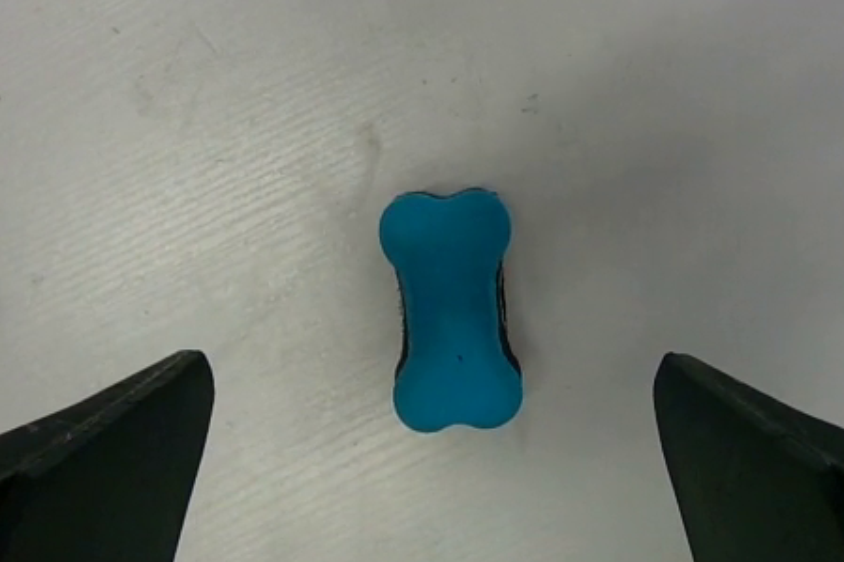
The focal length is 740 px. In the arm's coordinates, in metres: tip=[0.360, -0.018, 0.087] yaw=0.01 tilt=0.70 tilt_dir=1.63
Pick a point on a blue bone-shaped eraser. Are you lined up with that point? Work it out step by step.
Blue bone-shaped eraser: pixel (450, 309)
Going straight down, the gripper lands at: (431, 289)
Error right in the image ~ 0.005 m
Error up in the image ~ -0.006 m
Image right, in the arm's axes = (cos(yaw), sin(yaw)) = (cos(0.01), sin(0.01)) = (1.000, 0.010)
Image up, in the arm's axes = (-sin(yaw), cos(yaw)) = (-0.010, 1.000)
Move = error right * image right + error up * image up = 0.005 * (1.000, 0.010) + (-0.006) * (-0.010, 1.000) = (0.005, -0.006) m
Target = tip + move = (0.360, -0.018) + (0.005, -0.006) = (0.365, -0.024) m
Distance to move = sqrt(0.005**2 + (-0.006)**2) = 0.008 m
Lined up (within 0.02 m)? 0.008 < 0.02, so yes
